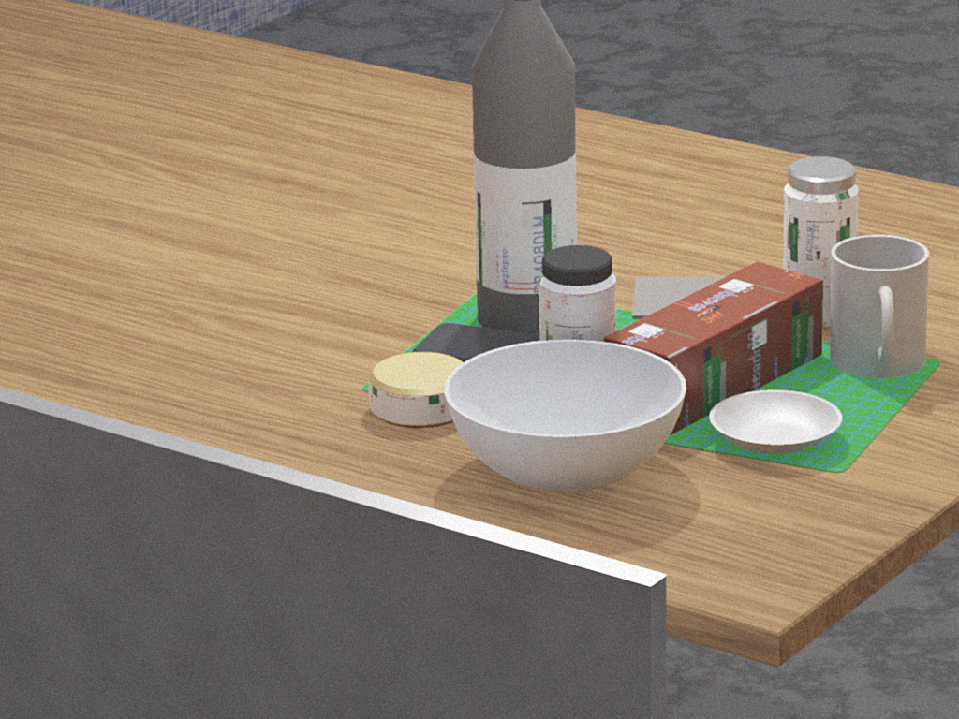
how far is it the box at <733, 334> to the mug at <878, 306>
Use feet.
0.4

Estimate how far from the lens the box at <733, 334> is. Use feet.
10.4

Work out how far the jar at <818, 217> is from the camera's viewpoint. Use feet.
10.8

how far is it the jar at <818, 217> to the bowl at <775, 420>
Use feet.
0.7

